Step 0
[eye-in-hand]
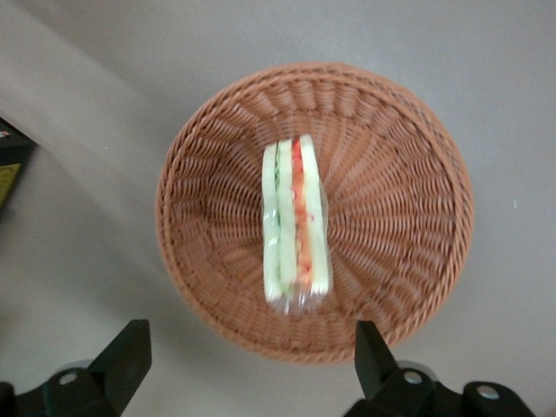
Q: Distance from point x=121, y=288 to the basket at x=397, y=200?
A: Just about 33.4 cm.
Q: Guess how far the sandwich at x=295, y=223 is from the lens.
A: 28.3 cm, roughly.
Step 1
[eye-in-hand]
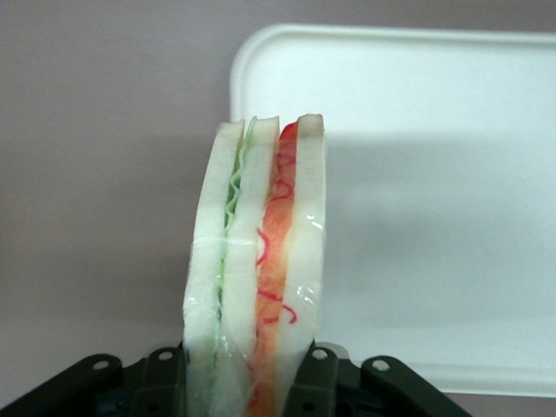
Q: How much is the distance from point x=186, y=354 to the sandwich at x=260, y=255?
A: Best guess: 4.3 cm.
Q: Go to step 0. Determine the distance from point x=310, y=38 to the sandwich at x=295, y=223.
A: It comes to 18.0 cm.
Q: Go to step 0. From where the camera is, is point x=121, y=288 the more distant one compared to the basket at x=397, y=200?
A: yes
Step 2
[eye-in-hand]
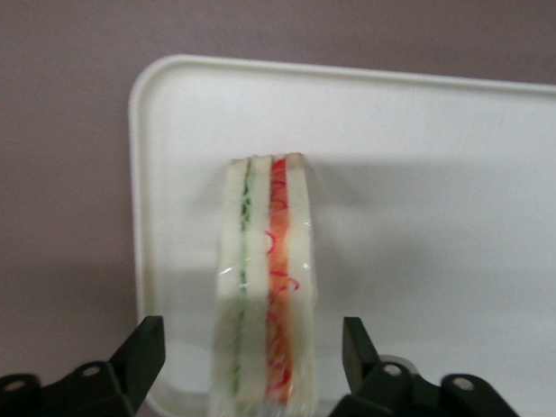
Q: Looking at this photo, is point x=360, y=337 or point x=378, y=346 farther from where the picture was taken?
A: That's point x=378, y=346.
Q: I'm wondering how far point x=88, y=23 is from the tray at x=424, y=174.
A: Approximately 23.3 cm.
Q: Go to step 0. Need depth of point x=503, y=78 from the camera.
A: Around 32.4 cm.
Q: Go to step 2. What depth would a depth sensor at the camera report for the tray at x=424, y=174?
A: Its depth is about 23.5 cm.
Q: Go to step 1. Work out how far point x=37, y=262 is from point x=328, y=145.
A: Straight line: 24.1 cm.
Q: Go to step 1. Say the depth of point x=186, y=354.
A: Depth: 12.0 cm.
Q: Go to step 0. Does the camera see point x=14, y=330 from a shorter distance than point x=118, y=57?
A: no
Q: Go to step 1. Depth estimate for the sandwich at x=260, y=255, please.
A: Close to 12.3 cm.
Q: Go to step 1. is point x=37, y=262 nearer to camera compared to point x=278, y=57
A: no
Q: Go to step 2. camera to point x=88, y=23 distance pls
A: Depth: 21.4 cm.
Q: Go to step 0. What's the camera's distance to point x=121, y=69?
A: It's roughly 35.6 cm from the lens.
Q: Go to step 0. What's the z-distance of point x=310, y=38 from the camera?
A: It's 33.1 cm away.
